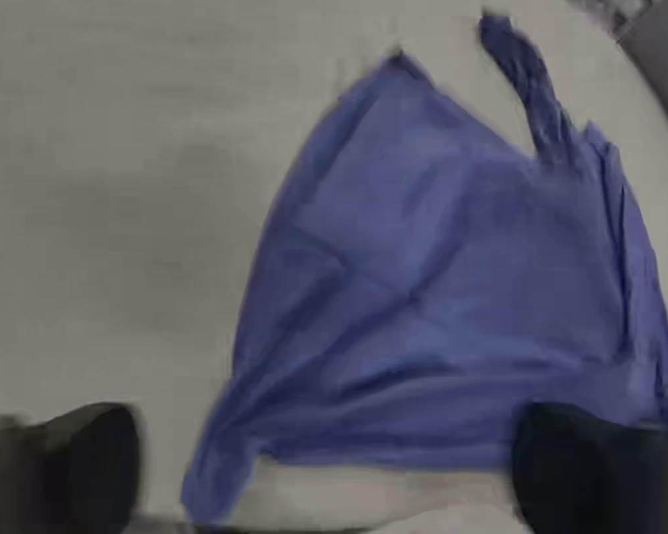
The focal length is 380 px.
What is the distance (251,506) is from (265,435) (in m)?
0.047

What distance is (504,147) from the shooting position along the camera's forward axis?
0.390 meters

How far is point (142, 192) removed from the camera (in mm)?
230

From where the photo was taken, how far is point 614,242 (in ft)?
1.382

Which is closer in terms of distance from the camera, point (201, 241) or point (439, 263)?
point (201, 241)

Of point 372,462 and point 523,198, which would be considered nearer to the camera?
point 372,462

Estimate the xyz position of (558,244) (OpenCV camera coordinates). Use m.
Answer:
(0.245, -0.020, 0.366)

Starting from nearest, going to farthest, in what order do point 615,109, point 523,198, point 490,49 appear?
point 523,198 → point 490,49 → point 615,109

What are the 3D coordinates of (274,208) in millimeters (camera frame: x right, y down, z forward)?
(-42, -41, 262)

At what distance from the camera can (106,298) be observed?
200 mm

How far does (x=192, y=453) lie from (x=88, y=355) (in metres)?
0.082

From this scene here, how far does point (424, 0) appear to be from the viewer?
491 mm

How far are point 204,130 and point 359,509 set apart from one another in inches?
11.46

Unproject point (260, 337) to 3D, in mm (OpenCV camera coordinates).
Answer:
(-44, 44, 225)

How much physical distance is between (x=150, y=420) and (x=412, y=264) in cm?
20.8

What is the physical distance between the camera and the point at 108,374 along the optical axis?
187 mm

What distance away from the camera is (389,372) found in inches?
9.60

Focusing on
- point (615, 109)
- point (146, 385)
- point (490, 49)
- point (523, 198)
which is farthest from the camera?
point (615, 109)

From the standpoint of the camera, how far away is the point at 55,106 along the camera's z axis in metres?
0.220

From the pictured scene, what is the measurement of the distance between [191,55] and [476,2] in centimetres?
60.3

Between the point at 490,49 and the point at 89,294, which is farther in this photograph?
the point at 490,49

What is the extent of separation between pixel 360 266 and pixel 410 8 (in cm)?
43.3

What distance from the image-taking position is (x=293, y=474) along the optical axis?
21.0cm
